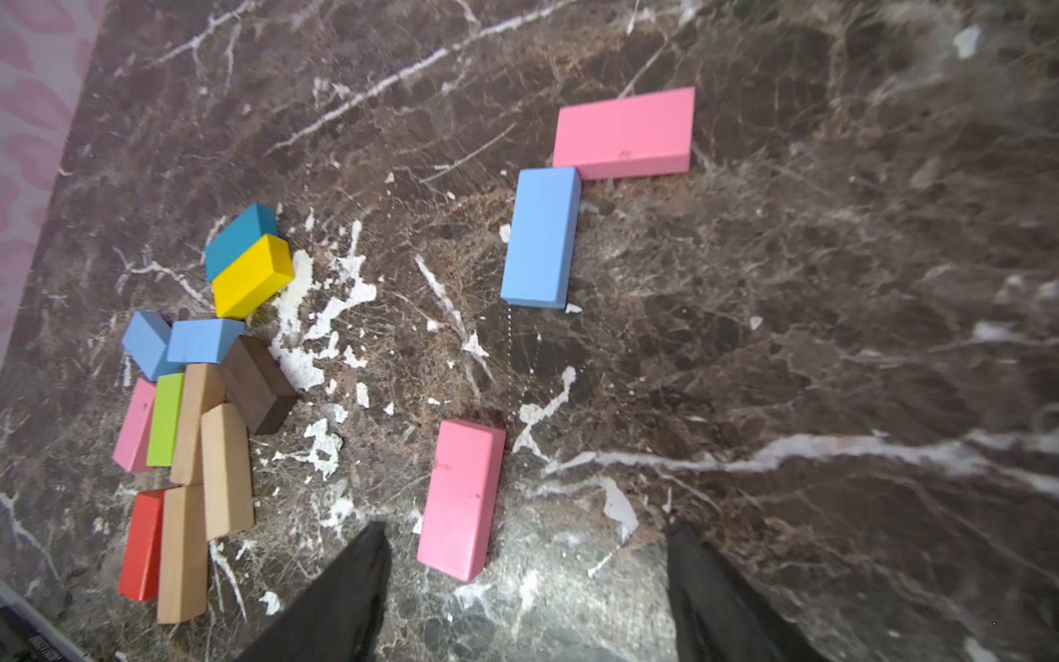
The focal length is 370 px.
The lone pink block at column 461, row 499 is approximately 3.2 cm in width.
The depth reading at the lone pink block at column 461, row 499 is 16.8 cm.
